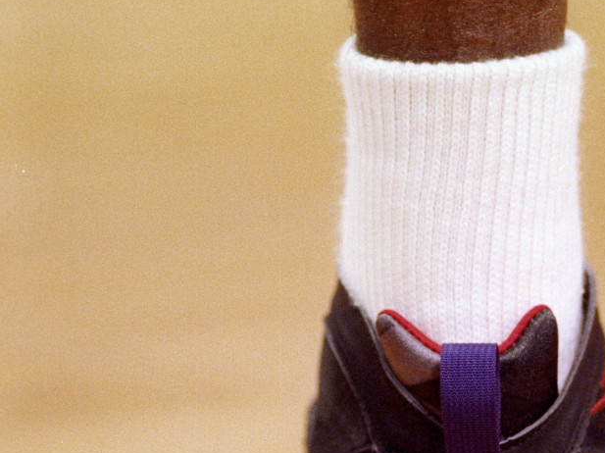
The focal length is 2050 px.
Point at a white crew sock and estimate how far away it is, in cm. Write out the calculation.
Pixel: (465, 192)
Opposite edges: (446, 64), (486, 340)
Size in the image = √((486 - 446)² + (340 - 64)²) = 279 px
True size ≈ 9.0 cm
Depth = focal length × true size / size in the image = 2050 × 9.0 / 279 = 66.1 cm
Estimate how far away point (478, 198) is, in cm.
65.7
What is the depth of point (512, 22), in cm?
64.4
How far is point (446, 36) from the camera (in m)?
0.643
